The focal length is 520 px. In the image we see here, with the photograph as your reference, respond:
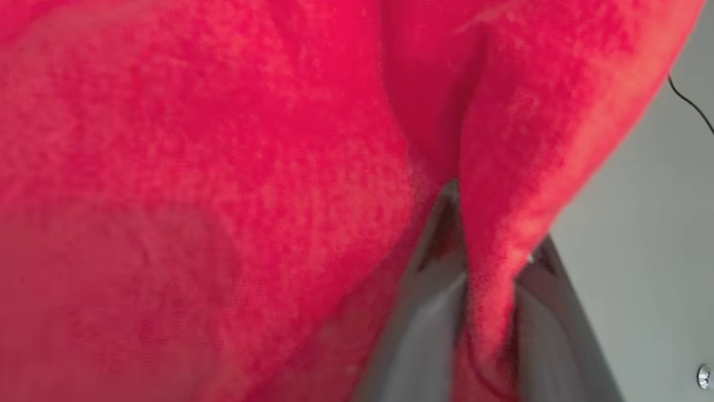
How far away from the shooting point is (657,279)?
889 millimetres

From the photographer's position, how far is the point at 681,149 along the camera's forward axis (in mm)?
942

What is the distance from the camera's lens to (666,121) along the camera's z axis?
91.9 centimetres

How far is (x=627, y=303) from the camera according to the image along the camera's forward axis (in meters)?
0.85

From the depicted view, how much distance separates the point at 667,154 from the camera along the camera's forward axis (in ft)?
3.03

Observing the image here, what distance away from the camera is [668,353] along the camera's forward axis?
2.954 ft

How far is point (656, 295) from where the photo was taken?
88.9 cm
